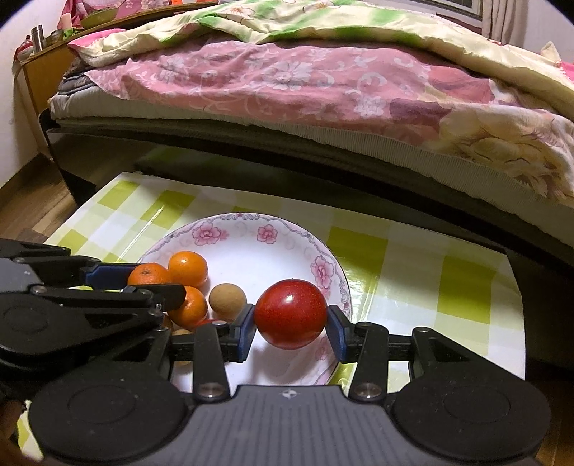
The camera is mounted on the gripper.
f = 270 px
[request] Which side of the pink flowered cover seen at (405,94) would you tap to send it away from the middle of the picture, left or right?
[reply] Left.
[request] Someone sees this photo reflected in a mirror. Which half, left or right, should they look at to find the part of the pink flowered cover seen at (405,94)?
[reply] Left.
